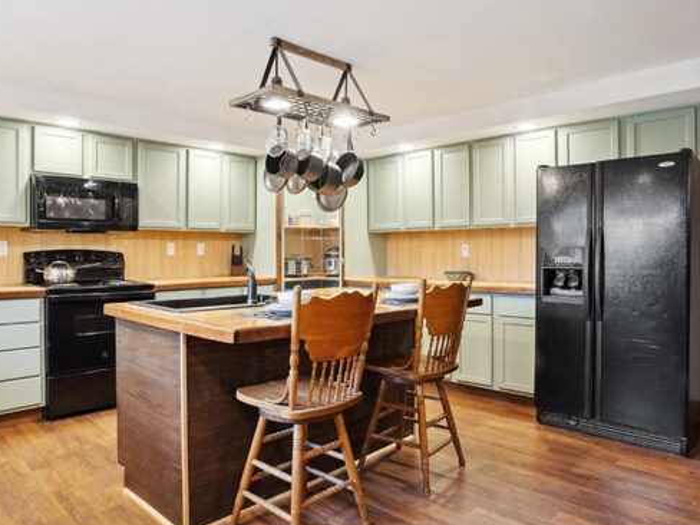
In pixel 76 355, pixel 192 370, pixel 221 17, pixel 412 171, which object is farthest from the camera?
pixel 412 171

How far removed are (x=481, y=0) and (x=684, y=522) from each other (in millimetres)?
2447

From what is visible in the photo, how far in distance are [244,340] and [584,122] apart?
311 cm

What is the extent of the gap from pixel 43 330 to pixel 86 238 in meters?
0.99

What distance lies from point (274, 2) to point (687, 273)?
8.59ft

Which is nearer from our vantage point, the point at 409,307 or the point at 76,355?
the point at 409,307

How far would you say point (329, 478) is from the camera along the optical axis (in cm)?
215

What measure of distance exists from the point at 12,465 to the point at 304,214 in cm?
309

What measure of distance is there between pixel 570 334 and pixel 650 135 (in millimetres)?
1450

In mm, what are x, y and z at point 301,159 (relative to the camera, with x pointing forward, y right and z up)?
(2699, -246, 528)

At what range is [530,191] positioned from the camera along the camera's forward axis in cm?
411

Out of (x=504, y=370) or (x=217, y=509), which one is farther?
(x=504, y=370)

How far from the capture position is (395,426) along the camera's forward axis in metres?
2.97

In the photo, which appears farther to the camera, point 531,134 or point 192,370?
point 531,134

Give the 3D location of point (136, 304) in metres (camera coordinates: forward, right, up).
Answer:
(2.55, -1.03, -0.20)

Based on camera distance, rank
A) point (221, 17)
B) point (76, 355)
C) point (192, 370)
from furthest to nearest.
point (76, 355)
point (221, 17)
point (192, 370)

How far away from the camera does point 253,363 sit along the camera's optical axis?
2274mm

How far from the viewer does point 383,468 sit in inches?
109

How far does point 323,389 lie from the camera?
6.88 ft

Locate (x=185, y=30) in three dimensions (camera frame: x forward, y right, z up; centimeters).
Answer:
(271, -84, 119)

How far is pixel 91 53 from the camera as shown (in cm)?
300

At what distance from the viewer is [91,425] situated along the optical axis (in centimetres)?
355

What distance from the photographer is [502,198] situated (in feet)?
14.0
